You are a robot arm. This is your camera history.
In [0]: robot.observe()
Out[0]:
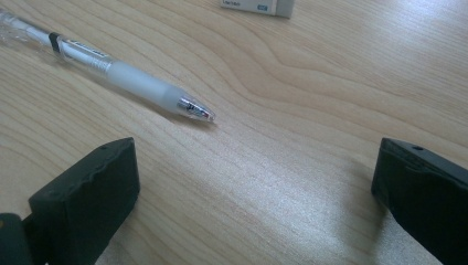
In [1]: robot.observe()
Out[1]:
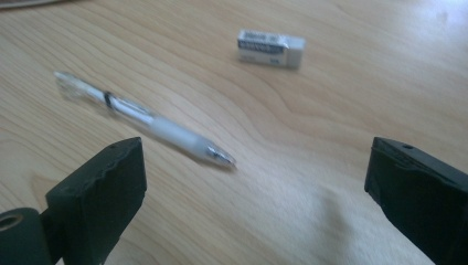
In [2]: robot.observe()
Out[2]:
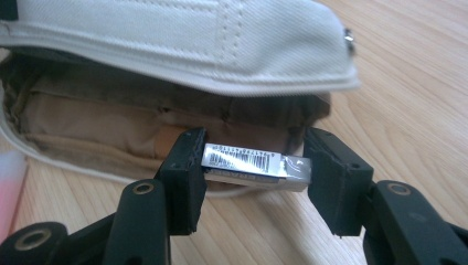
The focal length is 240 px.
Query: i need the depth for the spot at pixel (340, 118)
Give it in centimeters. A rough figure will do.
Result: ~16 centimetres
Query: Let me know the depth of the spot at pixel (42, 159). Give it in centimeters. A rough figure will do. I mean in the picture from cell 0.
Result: ~10 centimetres
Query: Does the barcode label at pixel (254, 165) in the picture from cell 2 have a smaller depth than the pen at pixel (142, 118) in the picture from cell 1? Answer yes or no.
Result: yes
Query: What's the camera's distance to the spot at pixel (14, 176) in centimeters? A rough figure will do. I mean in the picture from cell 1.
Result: ~14 centimetres
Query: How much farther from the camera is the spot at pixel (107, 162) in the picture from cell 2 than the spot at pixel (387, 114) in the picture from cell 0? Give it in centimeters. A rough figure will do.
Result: 4 centimetres
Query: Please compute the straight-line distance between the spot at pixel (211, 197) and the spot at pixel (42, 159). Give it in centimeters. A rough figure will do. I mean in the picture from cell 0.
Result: ~8 centimetres
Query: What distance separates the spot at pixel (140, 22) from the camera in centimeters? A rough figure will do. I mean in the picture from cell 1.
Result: ~20 centimetres
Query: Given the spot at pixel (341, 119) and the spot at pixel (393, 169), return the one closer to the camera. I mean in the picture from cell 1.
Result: the spot at pixel (393, 169)
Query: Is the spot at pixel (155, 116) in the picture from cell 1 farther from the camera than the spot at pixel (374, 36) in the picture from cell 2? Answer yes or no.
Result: no
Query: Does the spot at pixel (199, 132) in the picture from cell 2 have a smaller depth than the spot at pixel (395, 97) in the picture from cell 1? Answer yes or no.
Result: yes
